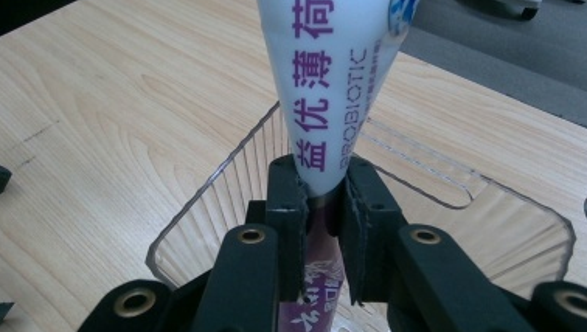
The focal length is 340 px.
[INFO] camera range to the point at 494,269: 13.0 cm
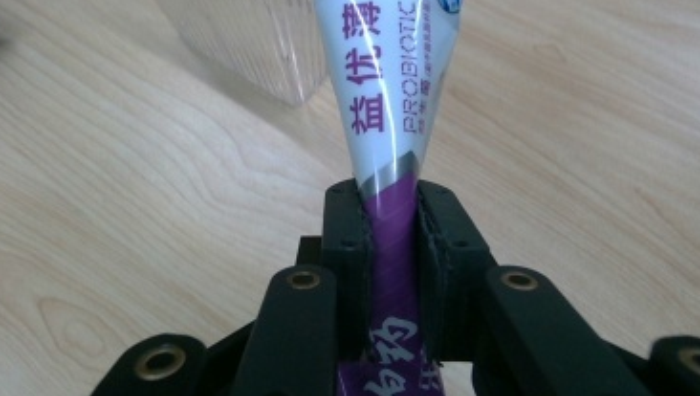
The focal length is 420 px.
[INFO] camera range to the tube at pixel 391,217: 8.9 cm
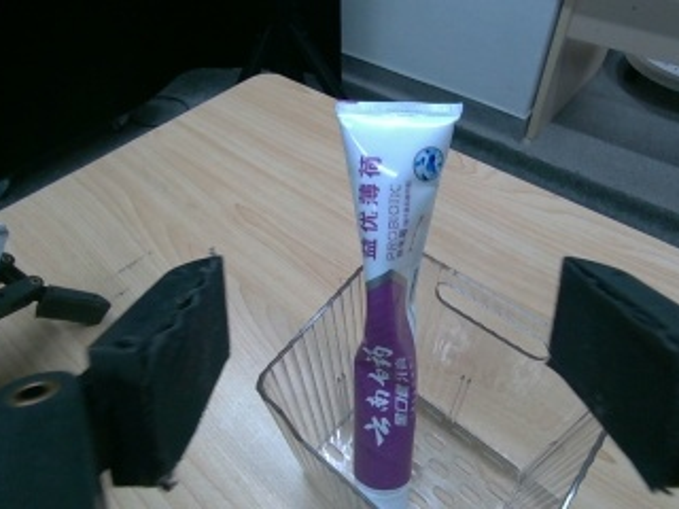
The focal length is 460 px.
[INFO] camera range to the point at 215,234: 37.8 cm
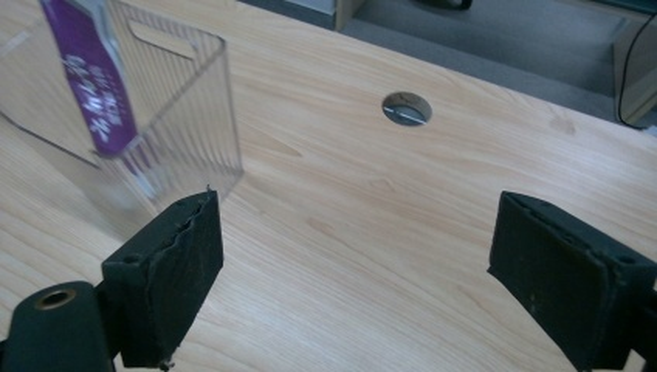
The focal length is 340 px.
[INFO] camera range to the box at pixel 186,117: 17.7 cm
